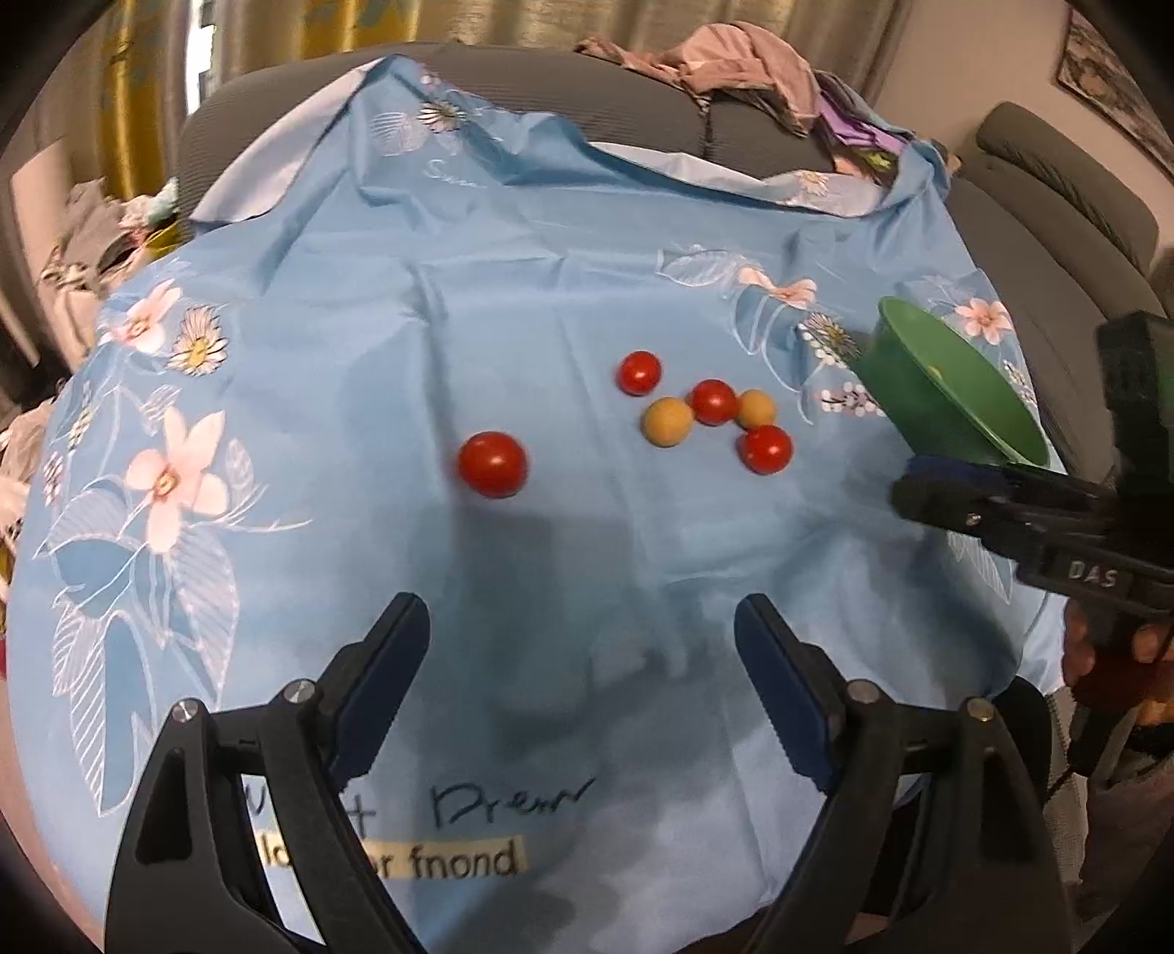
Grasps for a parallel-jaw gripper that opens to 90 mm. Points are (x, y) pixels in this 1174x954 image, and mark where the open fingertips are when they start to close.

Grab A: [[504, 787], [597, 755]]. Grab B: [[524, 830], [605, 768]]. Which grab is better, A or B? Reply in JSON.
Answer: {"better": "B", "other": "slips"}

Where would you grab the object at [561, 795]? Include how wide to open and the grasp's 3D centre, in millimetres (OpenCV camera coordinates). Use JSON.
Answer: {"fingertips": [[522, 822], [601, 770]], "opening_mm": 33, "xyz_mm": [-8, 103, 120]}

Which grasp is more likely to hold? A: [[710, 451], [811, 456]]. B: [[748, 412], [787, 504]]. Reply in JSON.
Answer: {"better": "A", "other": "blocked"}

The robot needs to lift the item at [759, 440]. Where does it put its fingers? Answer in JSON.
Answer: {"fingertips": [[728, 428], [799, 481]]}

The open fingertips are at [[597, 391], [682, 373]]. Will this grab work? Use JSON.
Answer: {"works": true}

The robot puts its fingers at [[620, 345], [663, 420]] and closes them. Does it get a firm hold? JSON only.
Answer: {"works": false, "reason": "blocked"}

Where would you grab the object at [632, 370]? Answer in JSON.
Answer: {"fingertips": [[619, 357], [660, 399]]}

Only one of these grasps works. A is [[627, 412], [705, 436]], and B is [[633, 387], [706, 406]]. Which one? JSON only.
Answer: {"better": "A", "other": "misses"}

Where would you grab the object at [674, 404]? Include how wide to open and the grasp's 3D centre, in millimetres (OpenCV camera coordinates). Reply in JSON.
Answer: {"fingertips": [[613, 397], [720, 454]], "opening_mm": 67, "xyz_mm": [43, -30, 244]}

